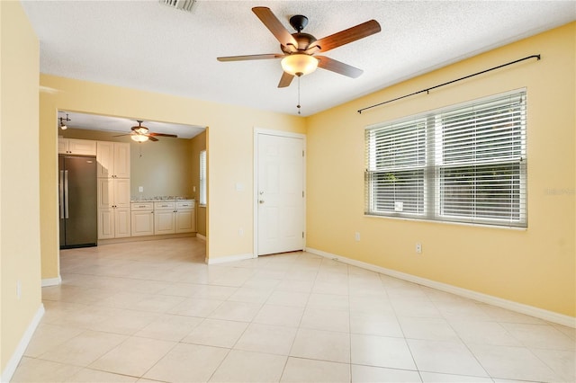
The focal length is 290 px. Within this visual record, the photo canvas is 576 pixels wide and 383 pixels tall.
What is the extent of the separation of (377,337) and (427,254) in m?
1.59

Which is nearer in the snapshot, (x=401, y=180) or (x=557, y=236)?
(x=557, y=236)

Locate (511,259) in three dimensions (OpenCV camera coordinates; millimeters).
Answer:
(2105, 640, 2701)

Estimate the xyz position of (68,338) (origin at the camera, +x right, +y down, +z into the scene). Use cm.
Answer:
(-168, 113, 220)

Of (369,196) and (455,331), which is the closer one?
(455,331)

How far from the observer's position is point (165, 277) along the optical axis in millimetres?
3777

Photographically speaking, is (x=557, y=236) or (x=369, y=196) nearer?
(x=557, y=236)

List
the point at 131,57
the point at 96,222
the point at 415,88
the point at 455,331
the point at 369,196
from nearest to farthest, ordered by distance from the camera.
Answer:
1. the point at 455,331
2. the point at 131,57
3. the point at 415,88
4. the point at 369,196
5. the point at 96,222

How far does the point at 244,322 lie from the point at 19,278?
5.44 feet

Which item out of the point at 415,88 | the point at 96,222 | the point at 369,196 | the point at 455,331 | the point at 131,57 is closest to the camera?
the point at 455,331

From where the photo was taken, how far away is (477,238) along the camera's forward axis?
9.68 ft

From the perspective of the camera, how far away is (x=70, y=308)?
2758mm

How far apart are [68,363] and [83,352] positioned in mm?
123

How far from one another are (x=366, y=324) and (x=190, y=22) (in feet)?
9.64

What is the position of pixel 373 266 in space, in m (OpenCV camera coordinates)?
(1.21, 1.06, 4.05)

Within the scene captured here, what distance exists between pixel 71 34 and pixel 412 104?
3652 mm

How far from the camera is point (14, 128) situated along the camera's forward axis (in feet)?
6.33

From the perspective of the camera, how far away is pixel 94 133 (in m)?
6.35

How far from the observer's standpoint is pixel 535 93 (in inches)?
101

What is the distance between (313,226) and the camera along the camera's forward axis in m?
5.23

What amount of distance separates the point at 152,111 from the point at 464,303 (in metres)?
4.48

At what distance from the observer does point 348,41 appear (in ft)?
6.95

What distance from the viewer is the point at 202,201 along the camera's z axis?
6914 millimetres
